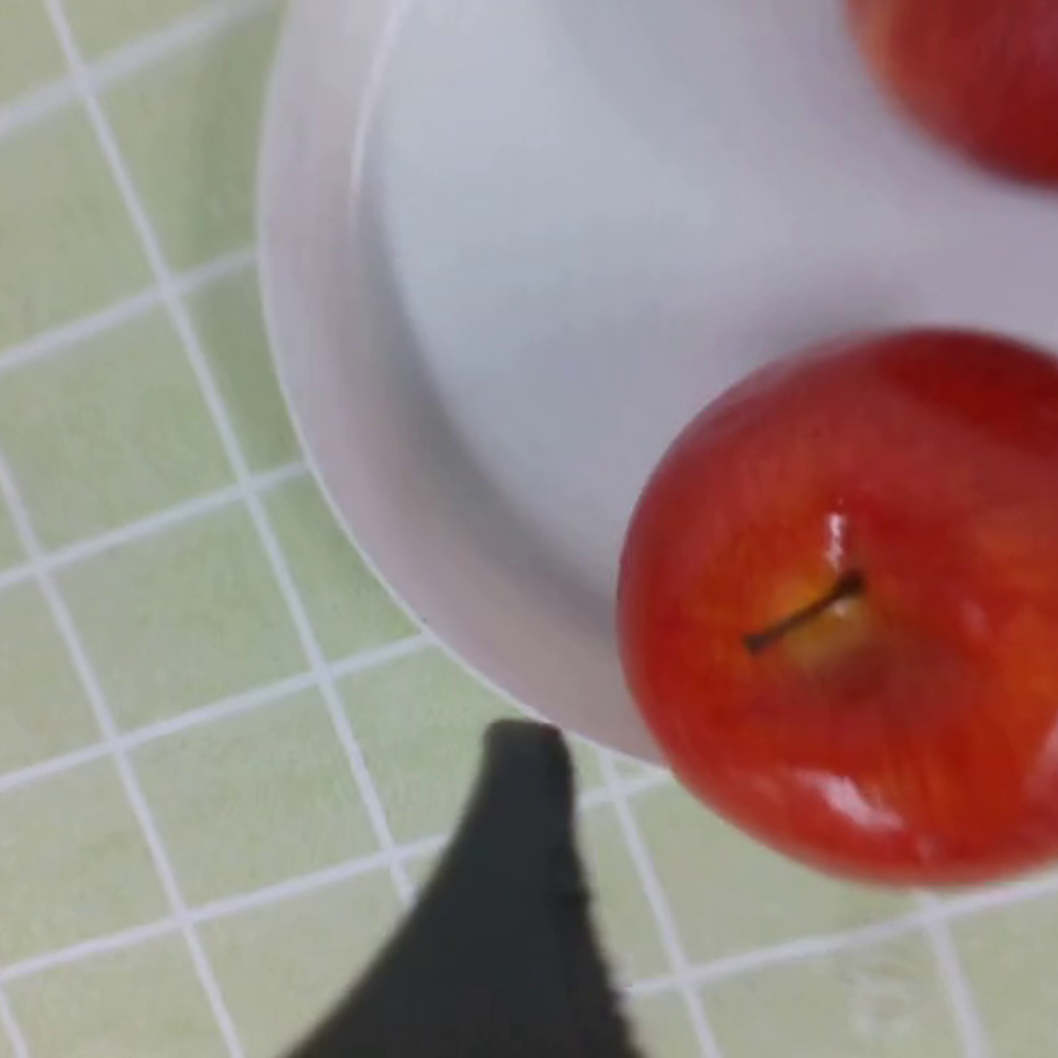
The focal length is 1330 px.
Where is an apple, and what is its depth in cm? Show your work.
Pixel: (889, 578)
Endpoints: (889, 333), (889, 882)
Apparent size = 882 - 333 = 549 px
Real size ~ 7.4 cm
Distance = focal length * real size / apparent size = 1330 * 7.4 / 549 = 17.9 cm
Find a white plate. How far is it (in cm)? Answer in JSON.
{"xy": [552, 214], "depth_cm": 23.9}
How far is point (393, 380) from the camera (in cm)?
24.8
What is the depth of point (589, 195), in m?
0.24
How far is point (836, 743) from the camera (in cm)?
17.8
